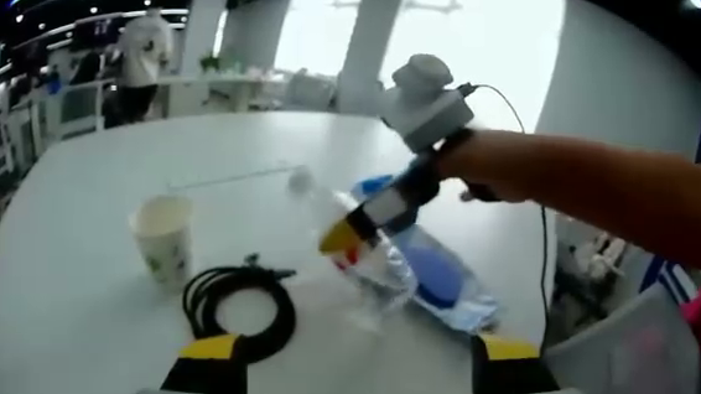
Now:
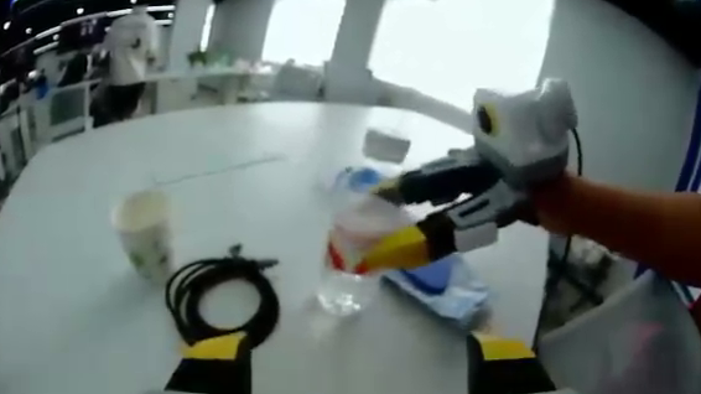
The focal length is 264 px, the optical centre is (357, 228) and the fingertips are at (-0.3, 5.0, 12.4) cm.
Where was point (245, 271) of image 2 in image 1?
[261, 281]
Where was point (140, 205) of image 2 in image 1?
[160, 209]
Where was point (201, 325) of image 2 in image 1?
[218, 331]
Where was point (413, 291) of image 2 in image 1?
[425, 304]
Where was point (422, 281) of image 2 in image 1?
[434, 294]
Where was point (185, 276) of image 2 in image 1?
[201, 283]
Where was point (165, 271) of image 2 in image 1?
[182, 277]
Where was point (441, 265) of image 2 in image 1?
[451, 278]
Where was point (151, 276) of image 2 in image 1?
[167, 281]
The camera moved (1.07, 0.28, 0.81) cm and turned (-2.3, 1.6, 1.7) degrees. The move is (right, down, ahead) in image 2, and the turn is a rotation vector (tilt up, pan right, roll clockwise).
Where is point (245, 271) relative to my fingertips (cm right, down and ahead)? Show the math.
Match in image 1: (261, 281)
Lens distortion: too large to triangulate
Depth ~ 25.2 cm
Right of the camera ~ -11.5 cm
Down from the camera ~ 4.5 cm
From the fingertips = (right, down, depth) - fingertips = (-11.5, 4.5, 25.2) - (-0.3, 5.0, 12.4) = (-11.2, -0.5, 12.8) cm
Would the fingertips close on that exact spot? no
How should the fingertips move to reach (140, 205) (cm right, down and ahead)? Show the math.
Match in image 1: (160, 209)
Lens distortion: too large to triangulate
Depth ~ 19.6 cm
Right of the camera ~ -21.6 cm
Down from the camera ~ -2.3 cm
From the fingertips = (right, down, depth) - fingertips = (-21.6, -2.3, 19.6) - (-0.3, 5.0, 12.4) = (-21.3, -7.3, 7.2) cm
Would the fingertips close on that exact spot? no
